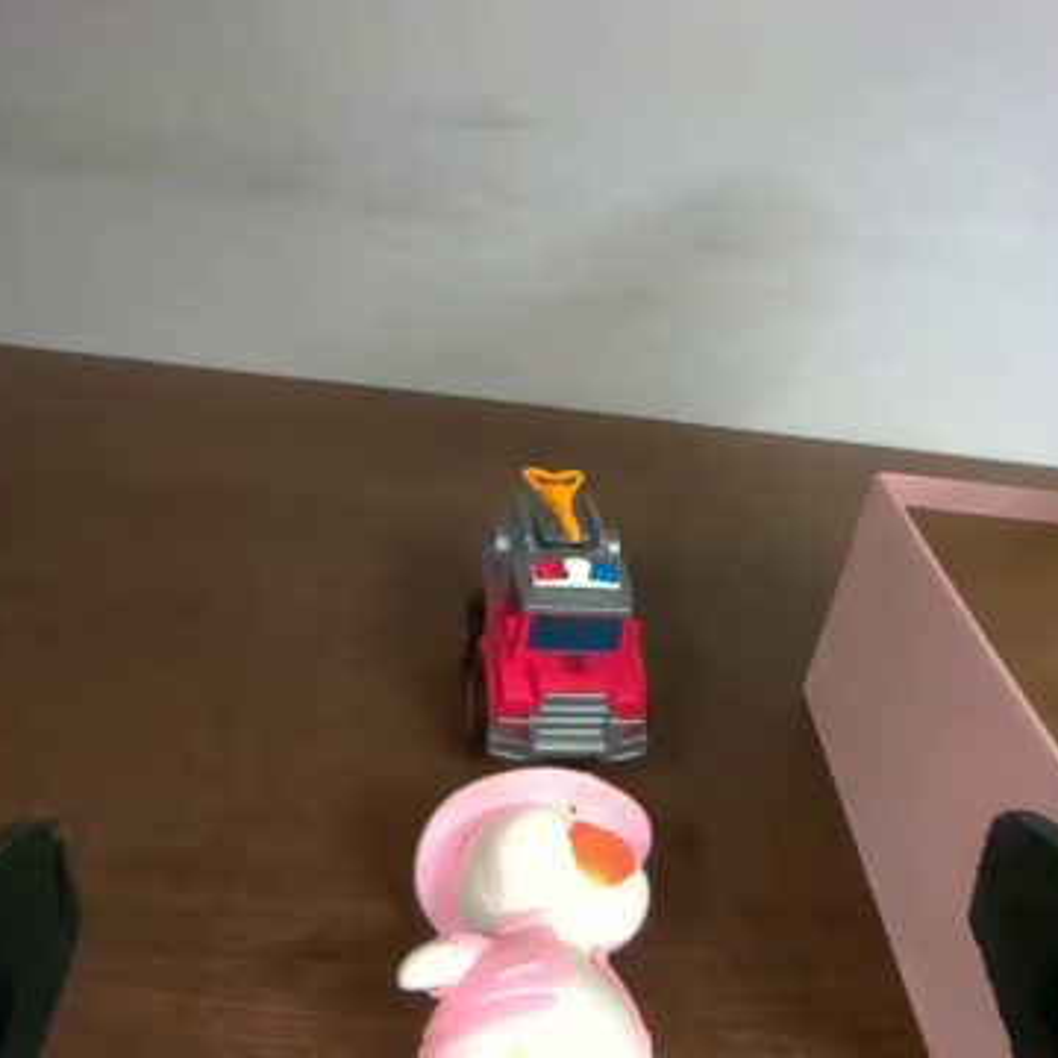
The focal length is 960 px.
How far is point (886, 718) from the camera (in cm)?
31.9
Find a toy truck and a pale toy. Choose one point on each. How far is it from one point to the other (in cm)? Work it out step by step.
Toy truck: pixel (551, 627), depth ≈ 31.3 cm
Pale toy: pixel (539, 836), depth ≈ 25.2 cm
Offset in the image plane ≈ 4.9 cm
Depth offset = 31.3 − 25.2 = 6.1 cm
Total distance = √(offset in the image plane² + depth offset²) = √(4.9² + 6.1²) = 7.8 cm
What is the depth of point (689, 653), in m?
0.415
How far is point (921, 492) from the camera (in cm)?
35.0
